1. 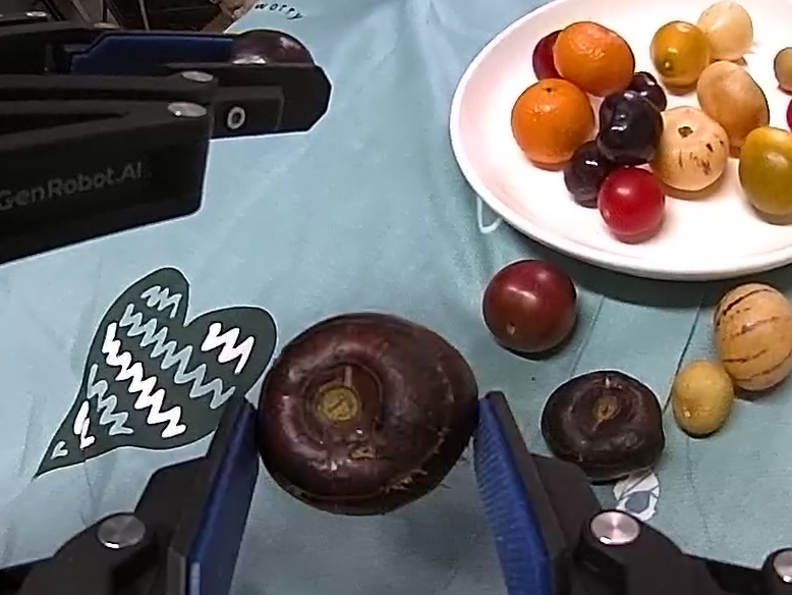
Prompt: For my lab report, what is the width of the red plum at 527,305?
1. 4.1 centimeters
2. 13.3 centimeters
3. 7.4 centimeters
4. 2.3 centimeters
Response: 1

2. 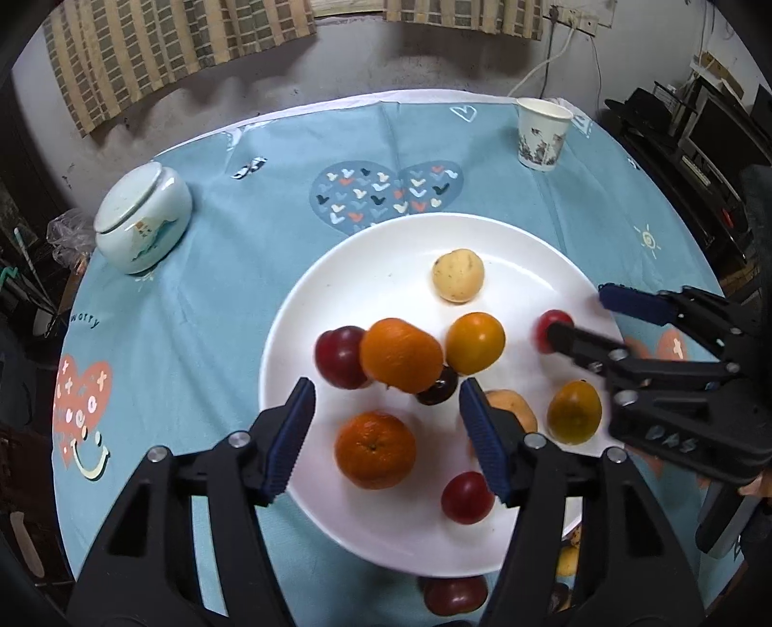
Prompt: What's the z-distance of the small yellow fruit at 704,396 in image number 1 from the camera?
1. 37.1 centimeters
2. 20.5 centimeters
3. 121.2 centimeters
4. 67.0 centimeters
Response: 2

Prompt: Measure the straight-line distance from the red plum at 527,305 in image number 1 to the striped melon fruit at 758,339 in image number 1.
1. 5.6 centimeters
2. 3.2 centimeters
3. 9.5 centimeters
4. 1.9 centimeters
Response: 3

